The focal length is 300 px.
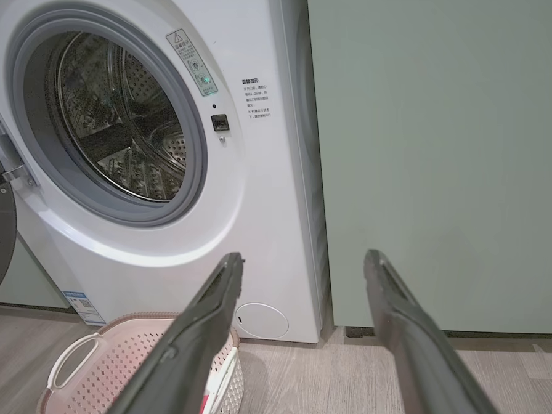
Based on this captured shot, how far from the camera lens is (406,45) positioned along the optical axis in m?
0.323

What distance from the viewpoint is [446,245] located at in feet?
1.434

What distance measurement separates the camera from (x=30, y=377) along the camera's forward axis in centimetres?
71.4

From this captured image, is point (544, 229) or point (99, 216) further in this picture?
point (99, 216)

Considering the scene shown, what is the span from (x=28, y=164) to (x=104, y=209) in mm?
151

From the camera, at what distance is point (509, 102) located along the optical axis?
1.068 feet

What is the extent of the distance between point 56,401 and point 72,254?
0.271m

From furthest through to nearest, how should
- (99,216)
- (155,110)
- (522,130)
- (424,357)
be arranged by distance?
1. (155,110)
2. (99,216)
3. (522,130)
4. (424,357)

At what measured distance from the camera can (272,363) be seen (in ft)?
2.058

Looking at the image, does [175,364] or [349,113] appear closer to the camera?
[175,364]

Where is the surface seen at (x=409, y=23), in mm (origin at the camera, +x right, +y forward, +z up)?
(143, 311, 197)

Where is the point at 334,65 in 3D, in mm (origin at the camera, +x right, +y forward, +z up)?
(68, 349, 164)

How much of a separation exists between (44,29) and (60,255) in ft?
1.434

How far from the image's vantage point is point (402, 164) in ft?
1.279

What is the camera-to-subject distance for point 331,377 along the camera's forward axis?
0.574 m

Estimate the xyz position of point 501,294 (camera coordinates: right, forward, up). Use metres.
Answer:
(0.370, 0.461, -0.145)

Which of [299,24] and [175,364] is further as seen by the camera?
[299,24]

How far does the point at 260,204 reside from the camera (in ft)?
1.526

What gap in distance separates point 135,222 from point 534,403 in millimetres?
775

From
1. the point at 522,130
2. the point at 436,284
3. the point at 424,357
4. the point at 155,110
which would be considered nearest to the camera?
the point at 424,357

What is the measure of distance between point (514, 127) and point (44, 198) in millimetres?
776

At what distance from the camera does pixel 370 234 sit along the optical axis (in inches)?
17.91

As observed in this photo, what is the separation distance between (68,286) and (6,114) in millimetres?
390
